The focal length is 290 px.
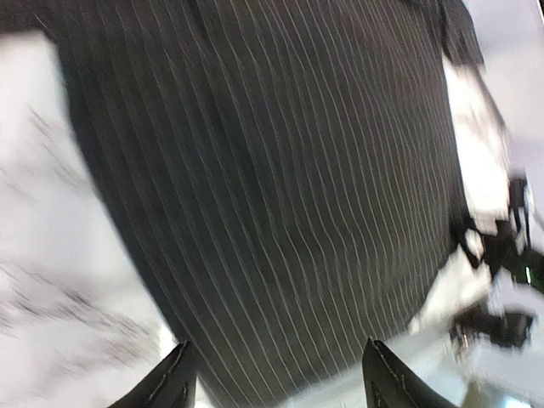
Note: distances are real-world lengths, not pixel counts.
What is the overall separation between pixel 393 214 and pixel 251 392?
0.741 feet

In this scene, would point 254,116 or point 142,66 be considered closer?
point 142,66

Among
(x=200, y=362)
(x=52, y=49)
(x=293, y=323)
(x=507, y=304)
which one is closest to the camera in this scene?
(x=52, y=49)

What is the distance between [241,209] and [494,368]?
86.4 cm

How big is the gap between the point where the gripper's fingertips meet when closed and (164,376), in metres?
0.04

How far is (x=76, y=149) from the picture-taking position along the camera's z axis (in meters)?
0.15

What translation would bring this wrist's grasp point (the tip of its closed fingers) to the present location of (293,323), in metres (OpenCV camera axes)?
(0.013, 0.045, 0.142)

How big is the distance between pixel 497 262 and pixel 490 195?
255mm

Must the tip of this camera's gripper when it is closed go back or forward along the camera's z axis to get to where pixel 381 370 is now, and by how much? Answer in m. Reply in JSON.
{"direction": "back", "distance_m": 0.019}

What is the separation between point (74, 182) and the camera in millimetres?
148

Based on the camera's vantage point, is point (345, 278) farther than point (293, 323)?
Yes

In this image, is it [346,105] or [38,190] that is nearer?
[38,190]

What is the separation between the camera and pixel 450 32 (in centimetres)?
30.9

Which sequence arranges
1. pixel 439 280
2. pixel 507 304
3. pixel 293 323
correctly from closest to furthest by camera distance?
1. pixel 293 323
2. pixel 439 280
3. pixel 507 304

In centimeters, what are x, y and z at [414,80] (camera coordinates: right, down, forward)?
(16.5, -15.5, 29.4)

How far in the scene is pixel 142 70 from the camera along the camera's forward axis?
0.504 ft

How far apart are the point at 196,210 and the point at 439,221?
1.022 ft

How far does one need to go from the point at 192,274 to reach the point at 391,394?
6.02 inches

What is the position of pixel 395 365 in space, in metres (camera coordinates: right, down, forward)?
(0.035, 0.046, 0.071)

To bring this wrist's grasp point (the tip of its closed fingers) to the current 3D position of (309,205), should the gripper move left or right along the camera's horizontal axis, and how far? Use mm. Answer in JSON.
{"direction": "right", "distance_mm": 25}

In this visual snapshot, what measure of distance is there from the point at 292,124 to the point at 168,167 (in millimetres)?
99

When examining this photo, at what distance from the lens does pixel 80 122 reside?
5.57 inches

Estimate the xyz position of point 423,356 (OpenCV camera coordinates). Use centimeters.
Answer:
(24.5, 24.5, 39.4)

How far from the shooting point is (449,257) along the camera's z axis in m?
0.37

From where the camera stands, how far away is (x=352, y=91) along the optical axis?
0.796 ft

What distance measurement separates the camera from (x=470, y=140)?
0.41 m

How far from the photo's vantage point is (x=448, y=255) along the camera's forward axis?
368mm
